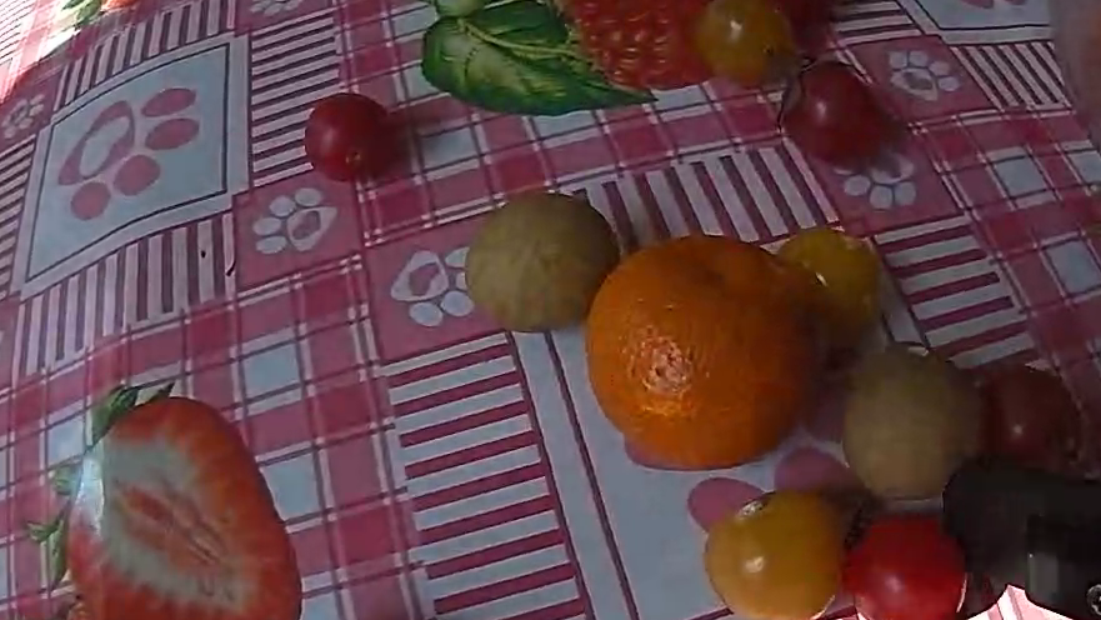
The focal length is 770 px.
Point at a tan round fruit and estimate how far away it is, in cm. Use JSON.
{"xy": [540, 258], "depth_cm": 12.9}
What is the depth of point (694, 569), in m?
0.128
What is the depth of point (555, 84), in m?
0.172
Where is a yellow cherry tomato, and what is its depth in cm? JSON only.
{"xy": [776, 551], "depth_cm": 11.1}
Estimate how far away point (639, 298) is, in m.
0.115
